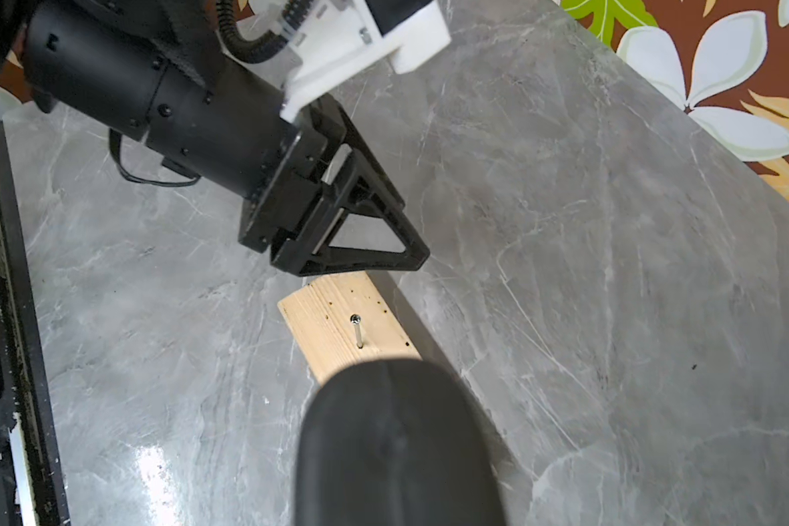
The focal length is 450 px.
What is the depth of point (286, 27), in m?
0.214
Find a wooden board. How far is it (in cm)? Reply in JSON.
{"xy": [317, 311], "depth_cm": 38.0}
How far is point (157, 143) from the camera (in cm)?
21.6
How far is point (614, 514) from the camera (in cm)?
33.8
